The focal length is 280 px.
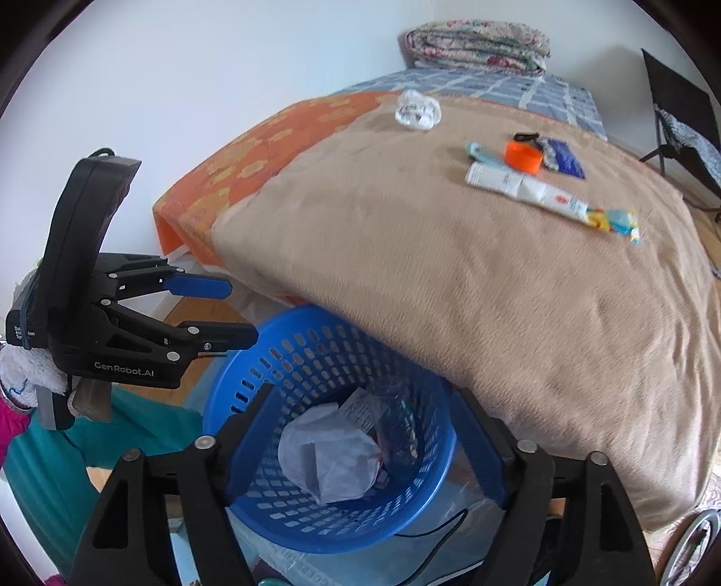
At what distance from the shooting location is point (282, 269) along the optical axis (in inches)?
10.23

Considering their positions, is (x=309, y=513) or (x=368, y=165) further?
(x=368, y=165)

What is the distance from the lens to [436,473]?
0.18 m

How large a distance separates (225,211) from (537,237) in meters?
0.39

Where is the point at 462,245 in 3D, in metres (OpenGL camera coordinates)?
(0.084, 0.058, -0.221)

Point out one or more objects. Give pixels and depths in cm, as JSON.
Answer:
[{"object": "orange tape roll", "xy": [522, 157], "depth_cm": 24.3}, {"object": "blue perforated basket", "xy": [252, 373], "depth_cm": 31.1}, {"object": "teal wrapper", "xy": [479, 153], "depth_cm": 28.0}, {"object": "white crumpled wad", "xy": [417, 110], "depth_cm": 33.6}, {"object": "white tube", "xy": [532, 189], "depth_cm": 22.3}, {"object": "blue packet", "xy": [560, 156], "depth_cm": 25.1}]

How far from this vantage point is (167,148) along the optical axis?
54.4 cm

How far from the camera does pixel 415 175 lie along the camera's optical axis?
0.29m

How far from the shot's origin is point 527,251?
0.664ft

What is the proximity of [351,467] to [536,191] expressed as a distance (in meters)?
0.41

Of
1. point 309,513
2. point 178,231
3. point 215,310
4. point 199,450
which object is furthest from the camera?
point 215,310

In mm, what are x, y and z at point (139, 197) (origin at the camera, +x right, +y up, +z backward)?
(-637, 331, -547)

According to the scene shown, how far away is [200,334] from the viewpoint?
140 mm

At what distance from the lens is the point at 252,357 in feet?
0.99

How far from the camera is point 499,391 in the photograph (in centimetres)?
15.9

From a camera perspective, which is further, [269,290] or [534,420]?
[269,290]

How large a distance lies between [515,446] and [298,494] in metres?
0.34

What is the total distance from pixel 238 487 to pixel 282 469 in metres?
0.33
